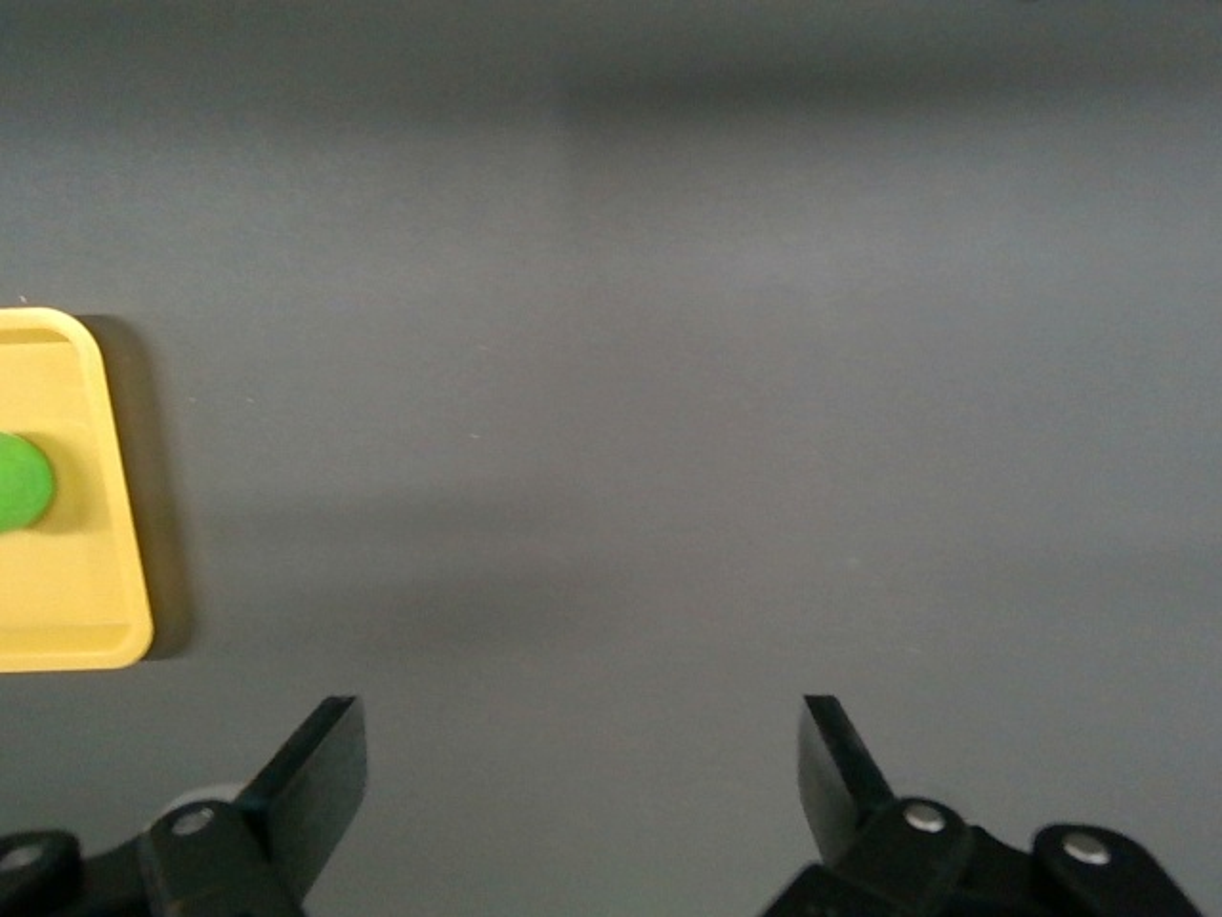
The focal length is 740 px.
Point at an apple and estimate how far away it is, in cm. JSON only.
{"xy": [20, 482], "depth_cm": 51.6}
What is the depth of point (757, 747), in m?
0.580
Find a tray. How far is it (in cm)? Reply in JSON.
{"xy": [100, 583], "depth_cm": 56.4}
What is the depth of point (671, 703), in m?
0.575
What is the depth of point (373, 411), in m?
0.535
